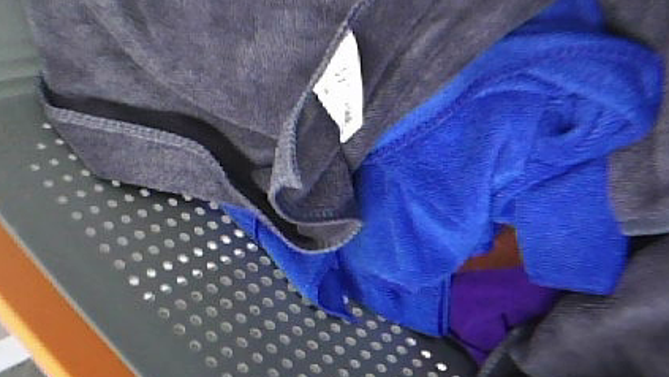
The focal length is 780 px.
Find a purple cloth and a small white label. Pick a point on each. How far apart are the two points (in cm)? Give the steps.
Purple cloth: at (498, 311), depth ≈ 38.7 cm
Small white label: at (340, 91), depth ≈ 27.6 cm
Difference across the image ≈ 11.4 cm
Depth difference = 38.7 - 27.6 = 11.1 cm
Distance = sqrt(difference across the image^2 + depth difference^2) = sqrt(11.4^2 + 11.1^2) = 15.9 cm
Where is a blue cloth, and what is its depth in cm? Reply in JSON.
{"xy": [514, 163], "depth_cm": 32.2}
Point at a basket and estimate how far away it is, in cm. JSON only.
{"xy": [245, 350], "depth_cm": 35.5}
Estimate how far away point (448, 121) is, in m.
0.324
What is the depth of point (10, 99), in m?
0.380
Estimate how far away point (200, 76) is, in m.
0.345
